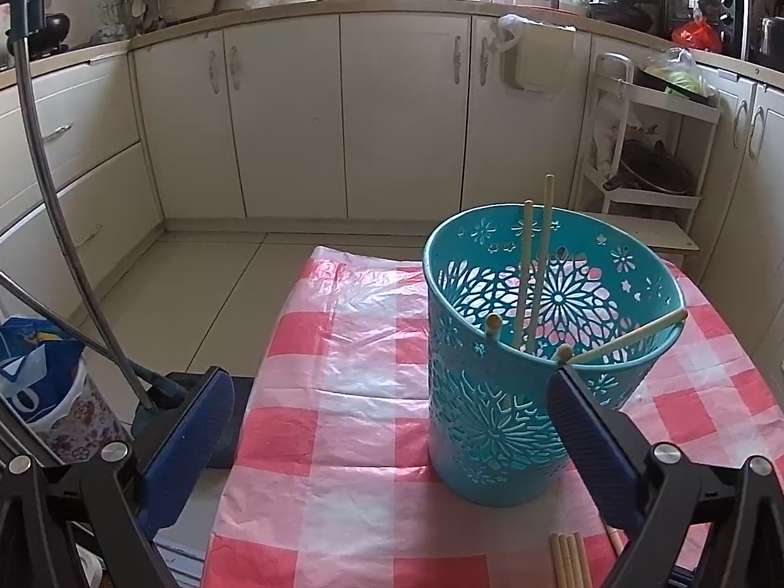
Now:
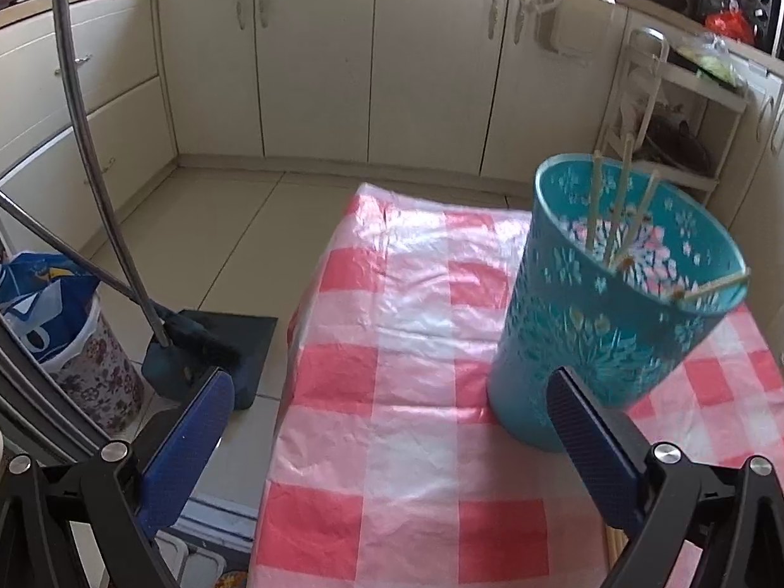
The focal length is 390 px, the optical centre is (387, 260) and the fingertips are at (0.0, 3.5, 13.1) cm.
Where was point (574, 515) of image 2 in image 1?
[520, 570]
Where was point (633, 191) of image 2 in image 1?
[560, 232]
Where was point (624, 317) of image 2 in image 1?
[515, 381]
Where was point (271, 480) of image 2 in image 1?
[214, 533]
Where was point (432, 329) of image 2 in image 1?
[374, 389]
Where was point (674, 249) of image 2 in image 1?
[614, 287]
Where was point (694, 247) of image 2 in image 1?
[633, 283]
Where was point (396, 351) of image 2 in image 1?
[337, 413]
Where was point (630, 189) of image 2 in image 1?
[555, 230]
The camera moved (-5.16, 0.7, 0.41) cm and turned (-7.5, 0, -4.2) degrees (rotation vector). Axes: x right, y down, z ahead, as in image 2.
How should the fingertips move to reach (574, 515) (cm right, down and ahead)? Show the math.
Match in image 1: (520, 570)
Lens distortion: too large to triangulate
Depth ~ 19.0 cm
Right of the camera ~ 12.0 cm
Down from the camera ~ 16.4 cm
Offset = (right, down, depth) - fingertips = (12.0, 16.4, 19.0) - (0.0, 3.5, 13.1) = (12.0, 12.9, 5.9) cm
Would the fingertips close on that exact spot? no
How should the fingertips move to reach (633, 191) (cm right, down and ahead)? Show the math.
Match in image 1: (560, 232)
Lens distortion: too large to triangulate
Depth ~ 21.8 cm
Right of the camera ~ 16.2 cm
Down from the camera ~ -4.5 cm
Offset = (right, down, depth) - fingertips = (16.2, -4.5, 21.8) - (0.0, 3.5, 13.1) = (16.2, -8.0, 8.7) cm
Would the fingertips close on that exact spot? no
